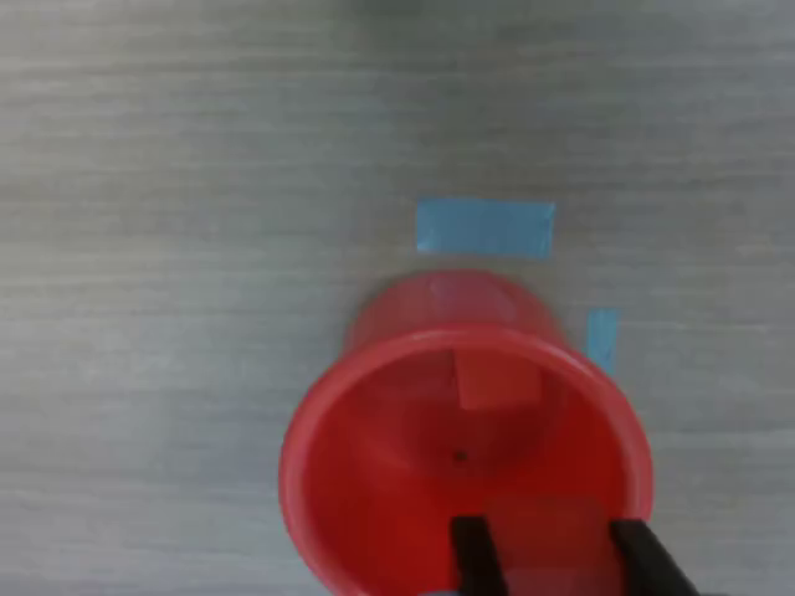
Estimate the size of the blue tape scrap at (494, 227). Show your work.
Actual span ≈ 4.4 cm
Endpoints: (416, 224), (552, 230)
Span in pixels = √((552 − 416)² + (230 − 224)²) = 136 px
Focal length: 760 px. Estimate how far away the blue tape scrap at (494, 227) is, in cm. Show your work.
Depth = focal length × actual span ÷ span in pixels = 760 × 4.4 ÷ 136 = 24.6 cm
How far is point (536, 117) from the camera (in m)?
0.233
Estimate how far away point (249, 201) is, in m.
0.246
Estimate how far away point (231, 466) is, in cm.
28.1
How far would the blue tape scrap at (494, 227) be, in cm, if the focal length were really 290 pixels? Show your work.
Depth = focal length × actual span ÷ span in pixels = 290 × 4.4 ÷ 136 = 9.4 cm
